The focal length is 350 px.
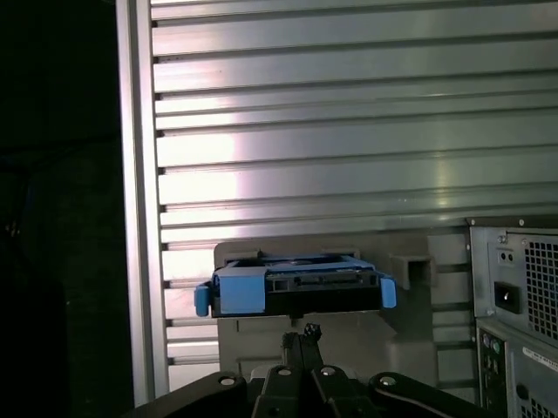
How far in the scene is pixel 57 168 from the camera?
117.5 cm

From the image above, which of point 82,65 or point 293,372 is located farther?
point 82,65

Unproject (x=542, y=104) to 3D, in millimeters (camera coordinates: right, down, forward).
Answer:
(275, -114, 356)

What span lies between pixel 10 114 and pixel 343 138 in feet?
4.350

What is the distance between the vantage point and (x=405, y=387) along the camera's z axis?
4.19 inches

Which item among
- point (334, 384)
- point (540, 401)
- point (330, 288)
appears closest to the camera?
point (334, 384)

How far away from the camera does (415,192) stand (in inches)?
14.01

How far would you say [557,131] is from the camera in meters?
0.355

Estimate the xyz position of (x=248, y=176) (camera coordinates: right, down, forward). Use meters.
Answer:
(-0.032, -0.038, 0.359)

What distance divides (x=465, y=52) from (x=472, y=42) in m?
0.014

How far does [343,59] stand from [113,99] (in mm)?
1066

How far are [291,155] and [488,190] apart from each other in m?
0.208

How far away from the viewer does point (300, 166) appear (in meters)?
0.358

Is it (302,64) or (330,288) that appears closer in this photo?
(330,288)

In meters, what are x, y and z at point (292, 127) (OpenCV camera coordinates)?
(0.014, -0.089, 0.359)

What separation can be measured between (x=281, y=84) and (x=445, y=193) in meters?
0.206

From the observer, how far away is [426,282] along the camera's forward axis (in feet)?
1.040

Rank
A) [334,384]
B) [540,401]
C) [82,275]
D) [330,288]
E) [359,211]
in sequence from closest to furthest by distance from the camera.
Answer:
[334,384], [330,288], [540,401], [359,211], [82,275]

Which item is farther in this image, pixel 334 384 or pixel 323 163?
pixel 323 163

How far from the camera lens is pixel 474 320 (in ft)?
1.127

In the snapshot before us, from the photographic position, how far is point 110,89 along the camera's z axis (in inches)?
46.62

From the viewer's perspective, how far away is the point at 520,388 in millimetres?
281

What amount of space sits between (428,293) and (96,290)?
1.136 metres
